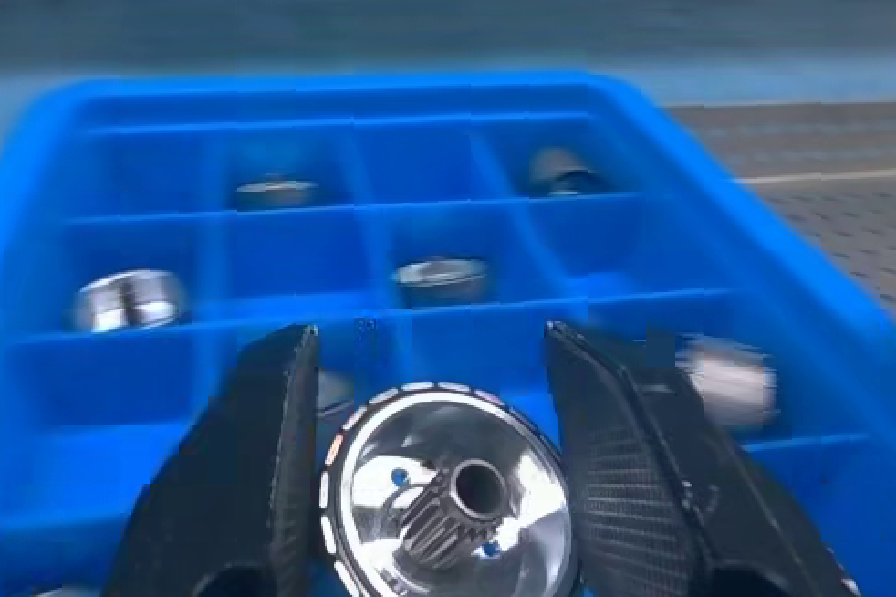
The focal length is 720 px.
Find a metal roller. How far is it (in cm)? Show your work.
Location: (449, 576)
Endpoints: (320, 528), (573, 546)
Span in pixels = √((573 - 320)² + (546 - 528)²) = 254 px
Actual span ≈ 3.4 cm
Distance from the camera = focal length × actual span / span in pixels = 720 × 3.4 / 254 = 9.6 cm
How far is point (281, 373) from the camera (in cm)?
8.4
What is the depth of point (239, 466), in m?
0.069
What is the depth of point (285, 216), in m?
0.234
